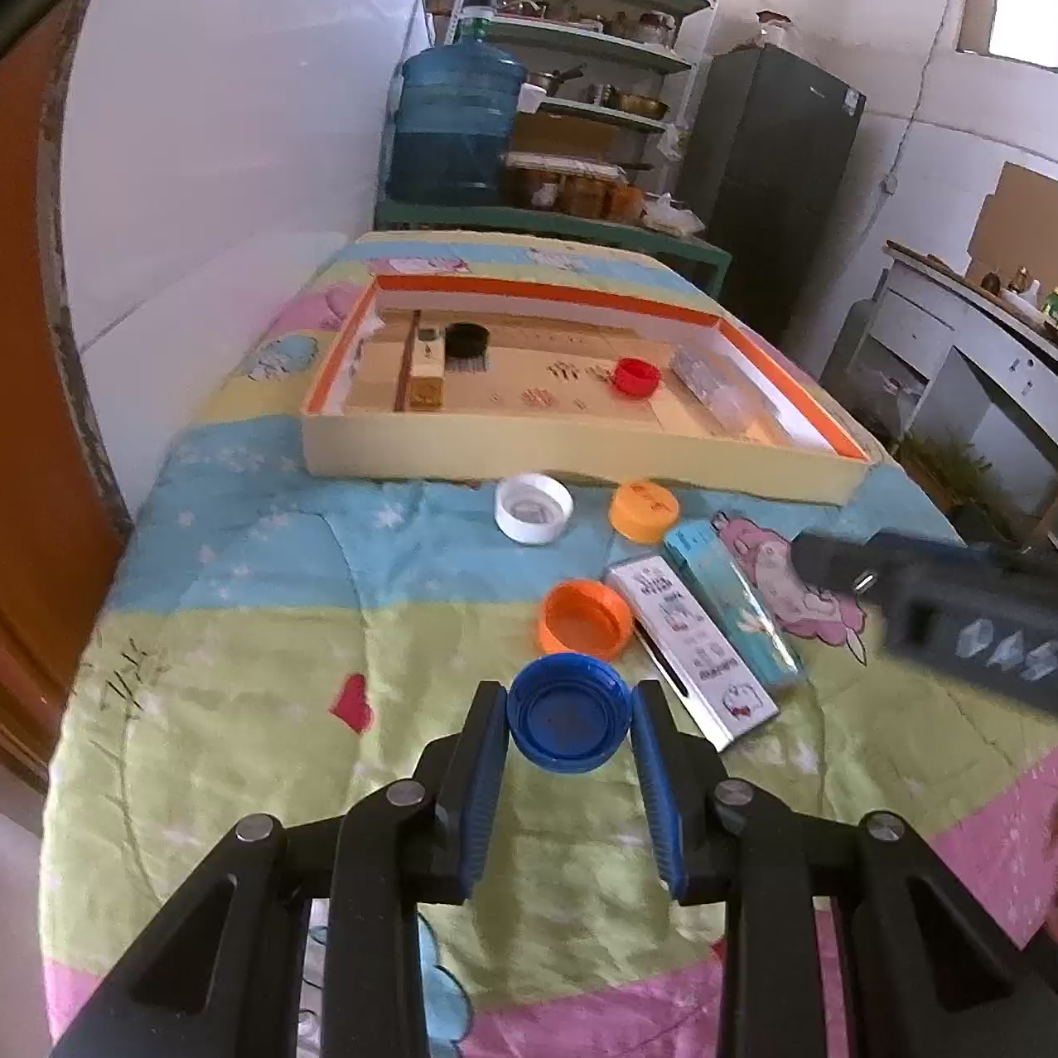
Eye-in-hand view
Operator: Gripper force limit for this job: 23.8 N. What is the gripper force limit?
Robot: 23.8 N
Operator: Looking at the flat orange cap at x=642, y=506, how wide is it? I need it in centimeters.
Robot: My estimate is 2.8 centimetres.
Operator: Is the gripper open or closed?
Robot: The gripper is partly open, with its jaws on either side of a blue cap.
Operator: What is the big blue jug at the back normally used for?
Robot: Holding drinking water
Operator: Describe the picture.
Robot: A black gripper holds a blue cap above a colourful cloth with other caps, two small slim packs and a shallow orange-rimmed box, with shelves and a dark fridge in the background.
